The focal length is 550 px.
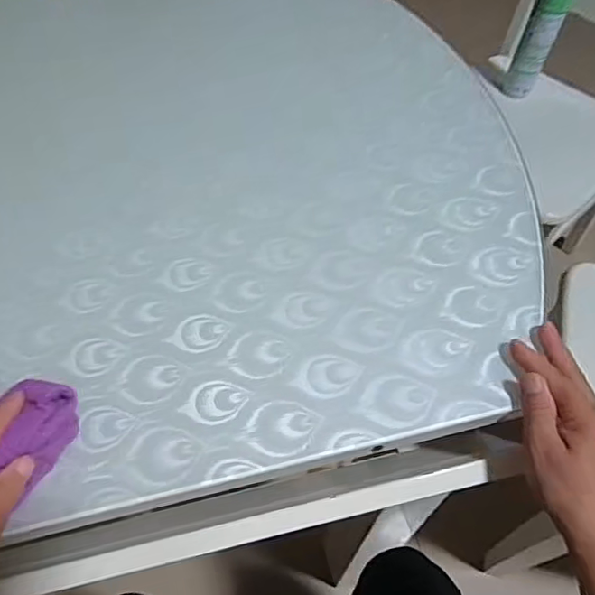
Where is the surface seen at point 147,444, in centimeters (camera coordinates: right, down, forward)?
(-11.9, 11.6, 40.9)

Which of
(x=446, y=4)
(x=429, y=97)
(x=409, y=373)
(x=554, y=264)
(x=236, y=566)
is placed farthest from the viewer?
(x=554, y=264)

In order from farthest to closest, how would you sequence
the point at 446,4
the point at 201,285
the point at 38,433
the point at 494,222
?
1. the point at 446,4
2. the point at 494,222
3. the point at 201,285
4. the point at 38,433

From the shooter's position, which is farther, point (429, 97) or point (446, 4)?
point (446, 4)

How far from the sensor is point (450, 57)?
708 mm

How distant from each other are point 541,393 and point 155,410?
0.29m

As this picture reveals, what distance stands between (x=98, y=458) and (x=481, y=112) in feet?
1.78

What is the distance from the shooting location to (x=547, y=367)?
1.424ft

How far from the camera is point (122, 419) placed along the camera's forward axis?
0.42 metres

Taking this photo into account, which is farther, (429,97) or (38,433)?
(429,97)

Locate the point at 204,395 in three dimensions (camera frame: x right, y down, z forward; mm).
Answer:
(-78, 81, 436)

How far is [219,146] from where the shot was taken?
626 millimetres

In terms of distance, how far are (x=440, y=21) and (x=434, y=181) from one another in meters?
0.84

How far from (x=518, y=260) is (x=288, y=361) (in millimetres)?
235

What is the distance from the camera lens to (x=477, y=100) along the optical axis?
0.66 meters

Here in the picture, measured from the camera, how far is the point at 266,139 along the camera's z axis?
62.7 cm

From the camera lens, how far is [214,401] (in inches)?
17.04

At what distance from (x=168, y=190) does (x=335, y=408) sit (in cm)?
30.5

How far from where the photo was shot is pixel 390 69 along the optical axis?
699 millimetres

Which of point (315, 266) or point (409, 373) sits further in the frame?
point (315, 266)

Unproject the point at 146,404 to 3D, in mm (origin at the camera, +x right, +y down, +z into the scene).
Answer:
(-124, 89, 429)

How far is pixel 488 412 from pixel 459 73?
0.43 meters

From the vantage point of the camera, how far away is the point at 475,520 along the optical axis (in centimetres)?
105.3
